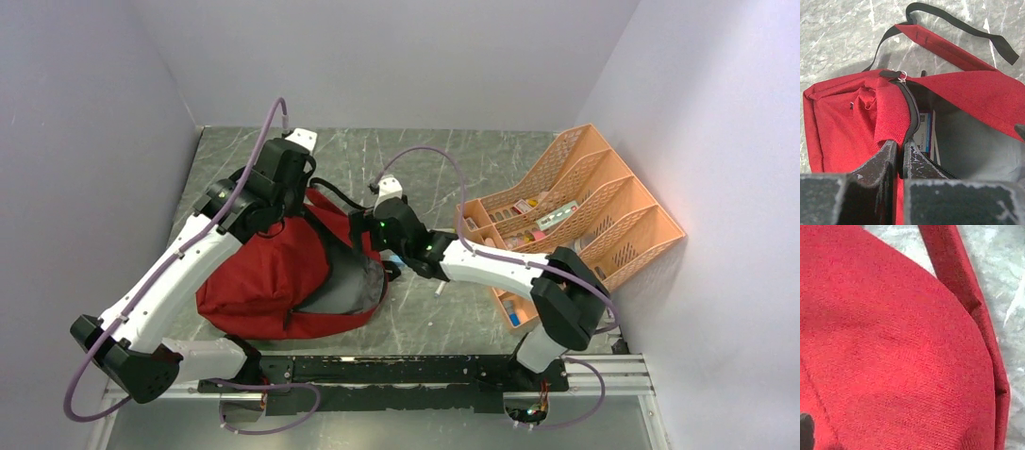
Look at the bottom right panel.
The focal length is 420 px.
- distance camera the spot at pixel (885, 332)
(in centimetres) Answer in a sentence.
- The spot at pixel (885, 332) is at a depth of 17.7 centimetres.
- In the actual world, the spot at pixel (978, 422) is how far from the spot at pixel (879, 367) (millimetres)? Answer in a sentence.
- The Euclidean distance from the spot at pixel (978, 422) to the spot at pixel (879, 367) measures 49 millimetres.
